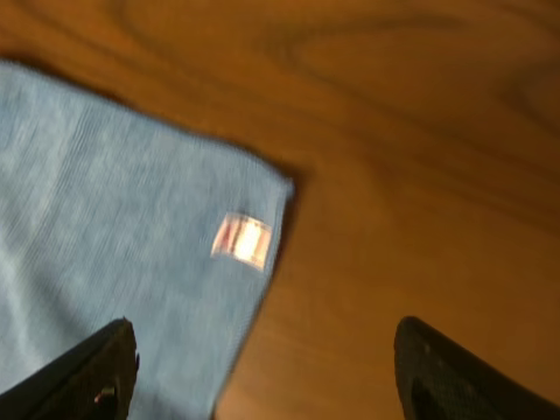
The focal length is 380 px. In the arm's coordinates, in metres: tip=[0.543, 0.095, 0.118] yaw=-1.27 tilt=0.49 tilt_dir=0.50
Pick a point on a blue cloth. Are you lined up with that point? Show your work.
Blue cloth: at (62, 200)
Where the gripper would land: (283, 278)
Gap right in the image ≈ -0.139 m
Gap up in the image ≈ 0.046 m
Image right, in the arm's axes = (cos(yaw), sin(yaw)) = (cos(-1.27), sin(-1.27)) = (0.296, -0.955)
Image up, in the arm's axes = (-sin(yaw), cos(yaw)) = (0.955, 0.296)
Move = gap right × image right + gap up × image up = -0.139 × (0.296, -0.955) + 0.046 × (0.955, 0.296) = (0.003, 0.146) m
Goal = tip + move = (0.543, 0.095) + (0.003, 0.146) = (0.546, 0.241) m
Distance to move = √(0.003² + 0.146²) = 0.146 m
Lined up (within 0.02 m)? 0.146 ≥ 0.02, so no
